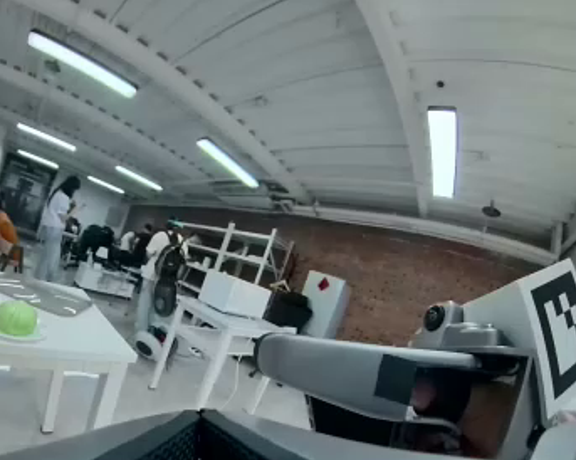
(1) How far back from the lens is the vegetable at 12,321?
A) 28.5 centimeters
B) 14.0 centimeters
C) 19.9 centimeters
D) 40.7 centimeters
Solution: A
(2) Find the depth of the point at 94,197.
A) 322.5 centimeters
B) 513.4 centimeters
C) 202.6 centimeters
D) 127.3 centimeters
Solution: B
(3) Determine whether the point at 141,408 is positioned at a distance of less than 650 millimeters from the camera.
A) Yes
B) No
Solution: B
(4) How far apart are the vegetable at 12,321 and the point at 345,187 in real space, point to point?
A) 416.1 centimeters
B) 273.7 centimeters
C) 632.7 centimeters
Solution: A
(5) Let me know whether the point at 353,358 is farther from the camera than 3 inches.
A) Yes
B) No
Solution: A
